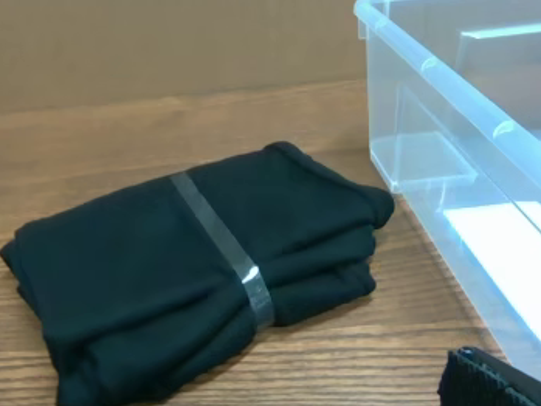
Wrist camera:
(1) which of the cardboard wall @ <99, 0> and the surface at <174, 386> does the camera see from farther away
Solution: The cardboard wall @ <99, 0> lies farther out.
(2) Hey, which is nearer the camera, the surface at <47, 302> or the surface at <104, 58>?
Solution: The surface at <47, 302> is closest.
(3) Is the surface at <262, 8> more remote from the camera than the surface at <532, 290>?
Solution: yep
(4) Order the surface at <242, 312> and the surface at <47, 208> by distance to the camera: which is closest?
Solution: The surface at <242, 312>, by the look of it.
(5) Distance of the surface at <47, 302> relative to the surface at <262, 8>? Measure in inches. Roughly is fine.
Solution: It comes to 17 in.
